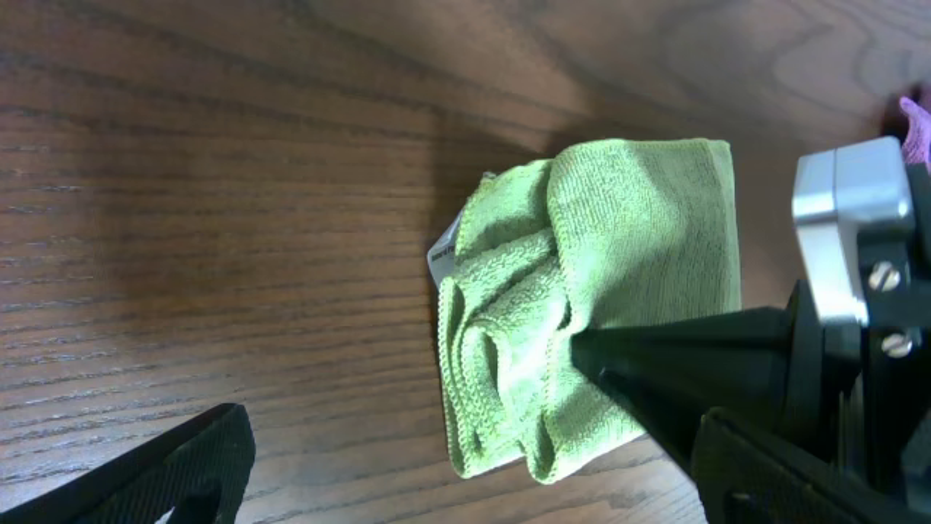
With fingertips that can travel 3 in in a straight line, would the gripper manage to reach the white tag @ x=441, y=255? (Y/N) N
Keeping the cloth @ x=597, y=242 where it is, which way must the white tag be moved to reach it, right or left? right
